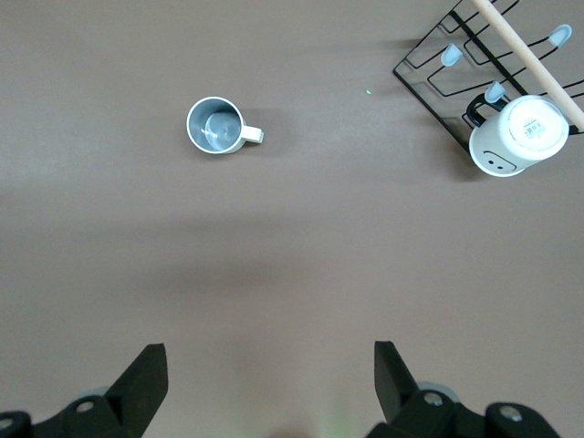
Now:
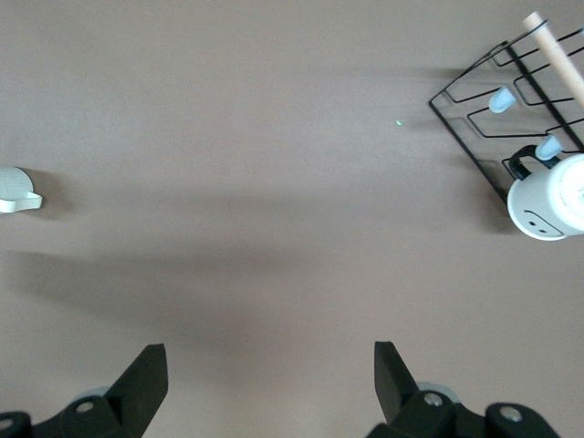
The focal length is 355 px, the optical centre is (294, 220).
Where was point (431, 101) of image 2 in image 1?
[394, 70]
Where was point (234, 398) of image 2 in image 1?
[248, 363]
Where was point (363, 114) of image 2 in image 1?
[336, 87]
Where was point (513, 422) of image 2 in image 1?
on the gripper
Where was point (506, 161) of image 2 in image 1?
[465, 115]
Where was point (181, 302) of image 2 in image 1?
[188, 279]
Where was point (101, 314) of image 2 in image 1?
[114, 300]
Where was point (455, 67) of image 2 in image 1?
[412, 38]
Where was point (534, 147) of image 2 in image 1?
[483, 94]
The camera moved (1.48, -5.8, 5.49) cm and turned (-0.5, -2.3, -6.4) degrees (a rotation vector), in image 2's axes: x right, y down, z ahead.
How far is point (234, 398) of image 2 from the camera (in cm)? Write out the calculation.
Same point in image 1: (248, 363)
Lens distortion: small
Corrected for the turn = (248, 363) rotated by (0.5, 2.3, 6.4) degrees = (247, 354)
Disparity in y = 354 - 398 = -44 px
Pixels from centre = 354 - 220 = 134 px
Depth = (focal length * move down - pixels from centre * move ahead) / disparity = (355 * (-5.8) - 134 * 5.49) / (-44) = (-2059 - 735.66) / (-44) = -2794.66 / (-44) = 63.5 cm
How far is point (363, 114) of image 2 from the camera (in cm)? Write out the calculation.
Same point in image 1: (336, 87)
Lens distortion: small
Corrected for the turn = (336, 87) rotated by (0.5, 2.3, 6.4) degrees = (366, 89)
Disparity in y = 89 - 114 = -25 px
Pixels from centre = 89 - 220 = -131 px
Depth = (focal length * move down - pixels from centre * move ahead) / disparity = (355 * (-5.8) - (-131) * 5.49) / (-25) = (-2059 - (-719.19)) / (-25) = -1339.81 / (-25) = 53.6 cm
